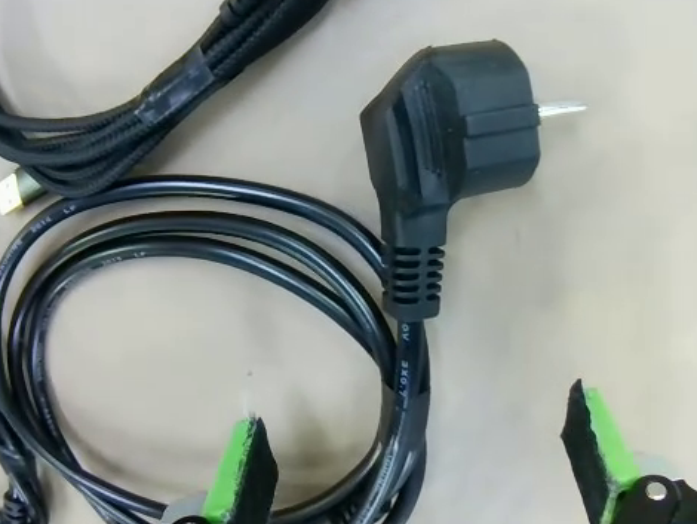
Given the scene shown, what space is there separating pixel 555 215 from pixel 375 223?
53 mm

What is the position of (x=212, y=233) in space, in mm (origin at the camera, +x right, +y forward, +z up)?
(-41, 159, 9)

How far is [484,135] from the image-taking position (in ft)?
0.372

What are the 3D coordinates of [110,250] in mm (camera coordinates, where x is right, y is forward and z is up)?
(-77, 163, 5)

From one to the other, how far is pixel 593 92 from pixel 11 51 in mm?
190

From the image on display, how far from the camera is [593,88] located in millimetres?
137

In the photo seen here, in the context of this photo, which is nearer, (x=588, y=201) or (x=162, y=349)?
(x=588, y=201)

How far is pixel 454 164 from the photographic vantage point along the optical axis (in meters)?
0.117

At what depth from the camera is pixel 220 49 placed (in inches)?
5.05

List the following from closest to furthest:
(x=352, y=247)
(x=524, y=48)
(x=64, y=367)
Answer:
1. (x=524, y=48)
2. (x=352, y=247)
3. (x=64, y=367)

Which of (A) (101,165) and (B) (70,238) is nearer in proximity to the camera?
(A) (101,165)

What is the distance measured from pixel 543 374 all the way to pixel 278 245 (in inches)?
3.69

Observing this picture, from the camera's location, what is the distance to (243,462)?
0.122 metres

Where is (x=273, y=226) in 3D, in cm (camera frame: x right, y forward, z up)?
(-2.2, 15.5, 1.0)

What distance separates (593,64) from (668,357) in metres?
0.098

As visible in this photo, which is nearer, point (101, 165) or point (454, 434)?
point (101, 165)

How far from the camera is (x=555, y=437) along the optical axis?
0.560 ft

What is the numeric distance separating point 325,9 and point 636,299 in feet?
0.419

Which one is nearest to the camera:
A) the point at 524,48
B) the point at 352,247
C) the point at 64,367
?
the point at 524,48

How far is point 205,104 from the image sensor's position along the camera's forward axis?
152 millimetres

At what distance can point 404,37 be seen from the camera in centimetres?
14.0

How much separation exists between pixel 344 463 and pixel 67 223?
130 millimetres

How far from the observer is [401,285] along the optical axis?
13.0 centimetres
